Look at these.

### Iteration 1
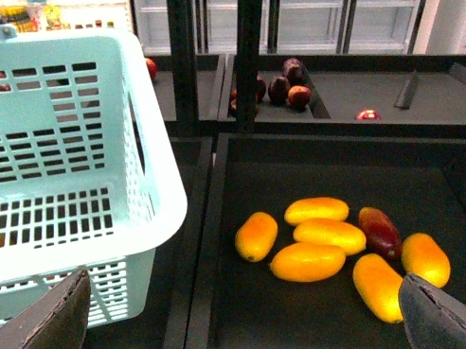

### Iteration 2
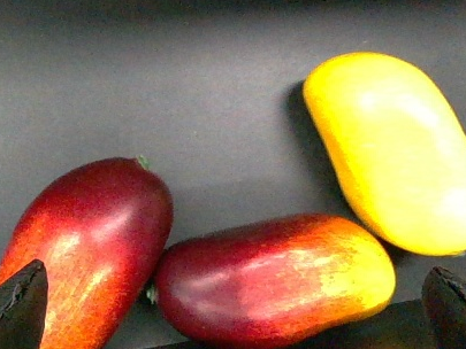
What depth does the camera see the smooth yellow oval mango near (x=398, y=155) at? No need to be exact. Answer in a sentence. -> The estimated depth of the smooth yellow oval mango near (x=398, y=155) from the camera is 22 cm.
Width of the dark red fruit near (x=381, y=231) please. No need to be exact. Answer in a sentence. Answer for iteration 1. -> From the image, the width of the dark red fruit near (x=381, y=231) is estimated at 5 cm.
